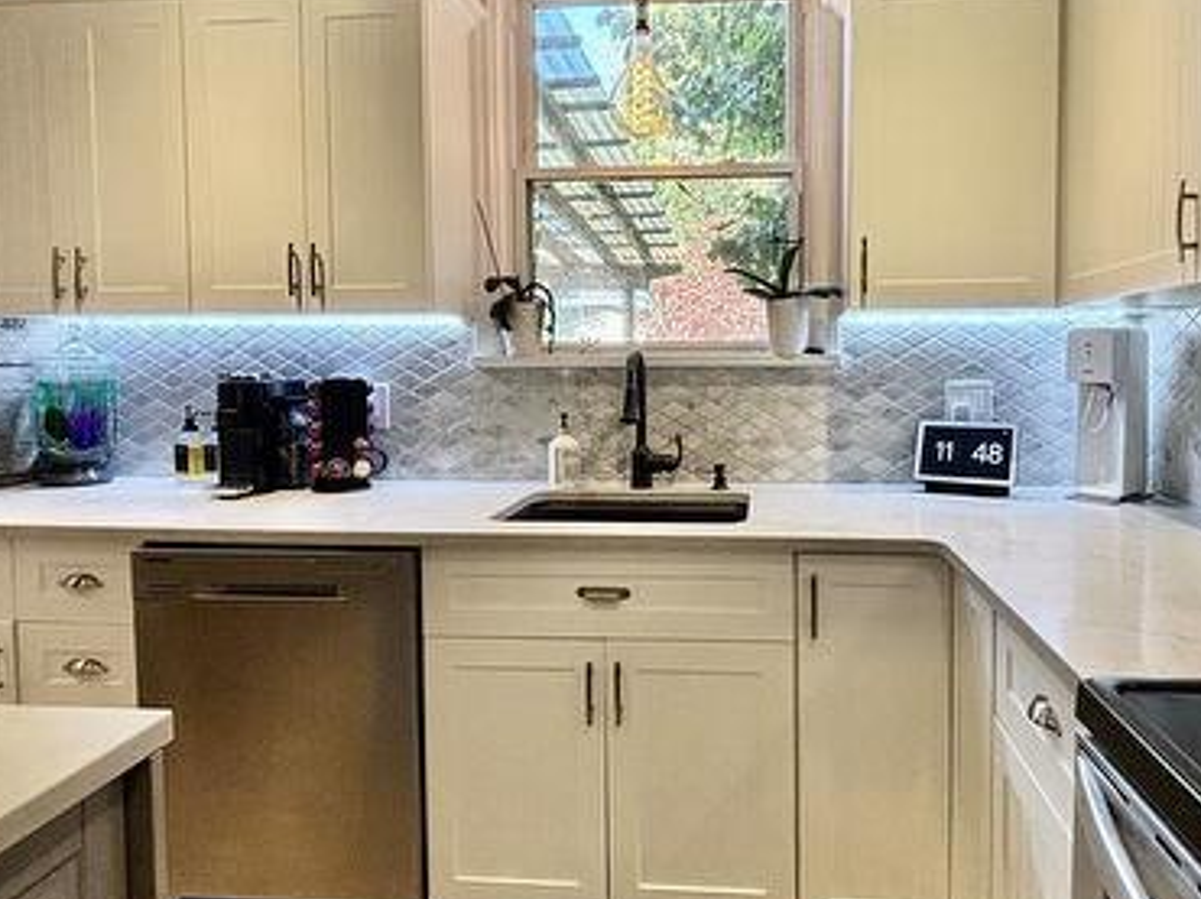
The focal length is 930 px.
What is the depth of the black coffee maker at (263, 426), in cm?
253.5
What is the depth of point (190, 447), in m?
2.666
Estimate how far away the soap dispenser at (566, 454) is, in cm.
259.0
